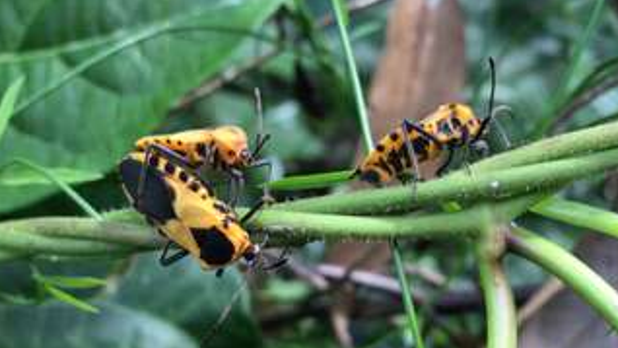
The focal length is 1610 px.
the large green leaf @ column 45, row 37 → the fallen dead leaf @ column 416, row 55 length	53 millimetres
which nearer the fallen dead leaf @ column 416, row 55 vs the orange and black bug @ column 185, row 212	the orange and black bug
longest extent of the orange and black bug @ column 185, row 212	17 millimetres
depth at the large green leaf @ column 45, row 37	203 millimetres
